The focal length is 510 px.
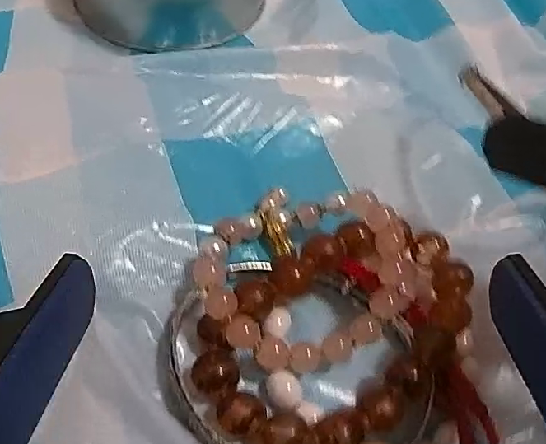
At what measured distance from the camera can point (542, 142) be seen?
0.122m

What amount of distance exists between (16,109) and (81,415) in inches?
4.30

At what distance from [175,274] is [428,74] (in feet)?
0.524

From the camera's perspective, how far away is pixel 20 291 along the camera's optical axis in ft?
0.378

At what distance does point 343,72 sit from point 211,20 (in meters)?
0.062

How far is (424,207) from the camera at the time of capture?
0.169 meters

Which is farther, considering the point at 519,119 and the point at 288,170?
the point at 288,170

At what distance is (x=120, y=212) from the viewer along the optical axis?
0.143 metres

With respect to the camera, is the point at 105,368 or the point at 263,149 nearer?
the point at 105,368

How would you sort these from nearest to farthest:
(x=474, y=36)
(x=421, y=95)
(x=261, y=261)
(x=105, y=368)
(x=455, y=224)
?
(x=105, y=368) < (x=261, y=261) < (x=455, y=224) < (x=421, y=95) < (x=474, y=36)

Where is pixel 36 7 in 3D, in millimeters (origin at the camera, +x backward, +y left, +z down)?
(-201, 111, -94)

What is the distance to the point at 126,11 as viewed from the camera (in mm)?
194

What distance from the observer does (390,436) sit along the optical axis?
0.381 feet

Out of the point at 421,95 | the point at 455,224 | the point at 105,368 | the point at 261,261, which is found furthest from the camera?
the point at 421,95

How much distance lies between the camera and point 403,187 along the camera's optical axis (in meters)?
0.173

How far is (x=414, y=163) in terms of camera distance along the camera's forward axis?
0.181 meters

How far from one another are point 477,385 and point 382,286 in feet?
0.133

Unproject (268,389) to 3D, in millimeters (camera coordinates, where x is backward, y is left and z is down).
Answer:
(-120, 1, 41)

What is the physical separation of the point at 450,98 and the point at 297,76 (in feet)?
0.254

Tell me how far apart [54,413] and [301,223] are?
85mm

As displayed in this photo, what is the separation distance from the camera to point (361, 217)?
0.463 ft

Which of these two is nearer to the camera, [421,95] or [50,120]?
[50,120]

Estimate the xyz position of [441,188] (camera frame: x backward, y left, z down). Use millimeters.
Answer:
(-174, -60, -11)
